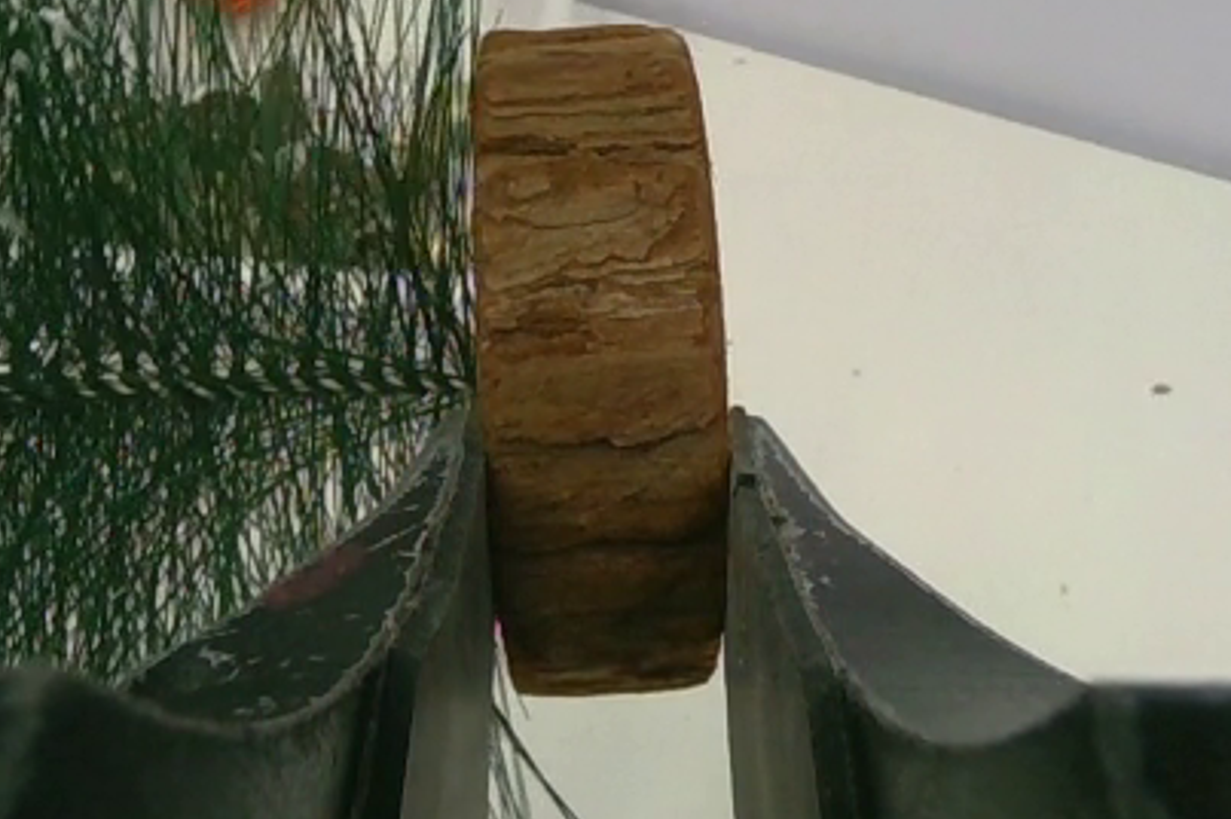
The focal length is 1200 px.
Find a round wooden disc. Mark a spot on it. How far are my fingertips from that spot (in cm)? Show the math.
Where the fingertips would meet: at (623, 442), depth: about 14.9 cm
Round wooden disc: at (603, 352), depth: about 12.6 cm
Forward = object depth - fingertip depth = 12.6 - 14.9 = -2.3 cm
Right of the fingertips: about -0.2 cm
Down from the fingertips: about -1.2 cm
Straight-line distance = sqrt(forward^2 + right^2 + down^2) = sqrt((-2.3)^2 + (-0.2)^2 + (-1.2)^2) = 2.6 cm
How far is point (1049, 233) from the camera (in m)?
0.659
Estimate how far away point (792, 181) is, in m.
0.663
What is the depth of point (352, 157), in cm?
16.3
